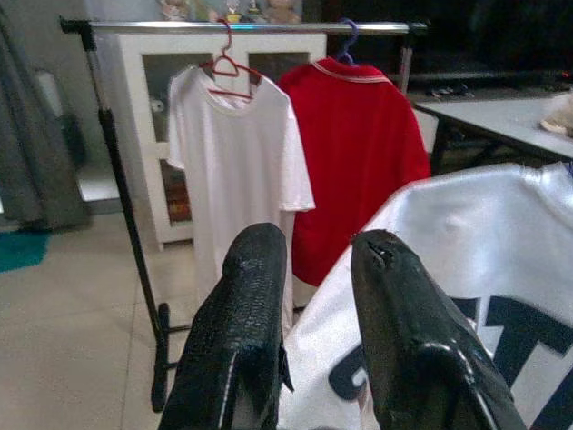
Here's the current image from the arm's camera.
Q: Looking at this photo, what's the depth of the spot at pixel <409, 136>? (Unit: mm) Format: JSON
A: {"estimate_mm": 798}
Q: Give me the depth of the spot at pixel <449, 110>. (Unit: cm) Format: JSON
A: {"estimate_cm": 89.4}
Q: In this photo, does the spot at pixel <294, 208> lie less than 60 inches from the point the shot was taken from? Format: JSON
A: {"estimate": true}
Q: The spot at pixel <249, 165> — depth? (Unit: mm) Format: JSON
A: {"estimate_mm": 797}
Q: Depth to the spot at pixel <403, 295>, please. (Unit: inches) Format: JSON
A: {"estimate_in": 2.7}
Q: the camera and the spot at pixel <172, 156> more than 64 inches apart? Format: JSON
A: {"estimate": false}
